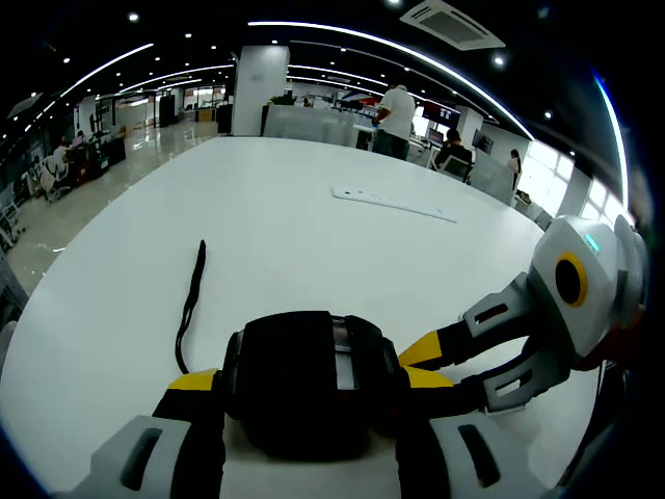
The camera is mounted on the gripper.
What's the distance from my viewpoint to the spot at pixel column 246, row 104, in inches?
I'd say 161.5 in.
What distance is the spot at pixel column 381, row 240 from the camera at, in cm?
Its depth is about 29.7 cm.
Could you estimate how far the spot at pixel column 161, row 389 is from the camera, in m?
Approximately 0.107 m.
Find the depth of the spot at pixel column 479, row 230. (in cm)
The depth is 43.6 cm.
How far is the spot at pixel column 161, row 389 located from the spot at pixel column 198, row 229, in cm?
That's roughly 19.9 cm.
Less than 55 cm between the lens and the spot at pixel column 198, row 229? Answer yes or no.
Yes
